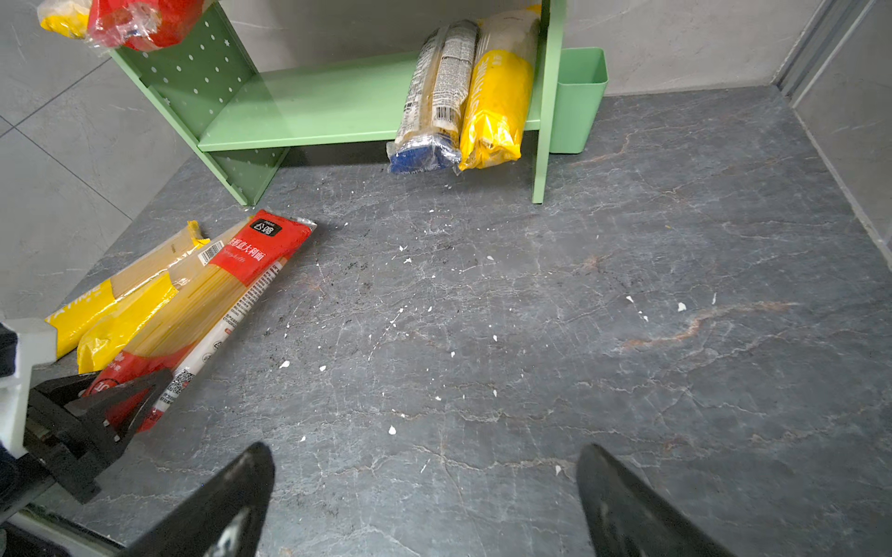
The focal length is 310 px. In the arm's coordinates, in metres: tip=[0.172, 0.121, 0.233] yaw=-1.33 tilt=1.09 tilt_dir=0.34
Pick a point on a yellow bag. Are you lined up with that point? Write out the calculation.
Yellow bag: pixel (497, 111)
Where the gripper would land, going straight down: (472, 492)
Error right in the picture ≈ 0.060 m
Error up in the picture ≈ 0.267 m
Picture right, in the arm's axes = (cos(yaw), sin(yaw)) = (cos(-1.33), sin(-1.33)) = (0.238, -0.971)
Picture up, in the arm's axes = (-sin(yaw), cos(yaw)) = (0.971, 0.238)
Move = error right × picture right + error up × picture up = 0.060 × (0.238, -0.971) + 0.267 × (0.971, 0.238) = (0.274, 0.005) m
Goal = tip + move = (0.172, 0.121) + (0.274, 0.005) = (0.446, 0.126) m
Length of the move = √(0.274² + 0.005²) = 0.274 m
Lined up (within 0.02 m)? 0.274 ≥ 0.02, so no
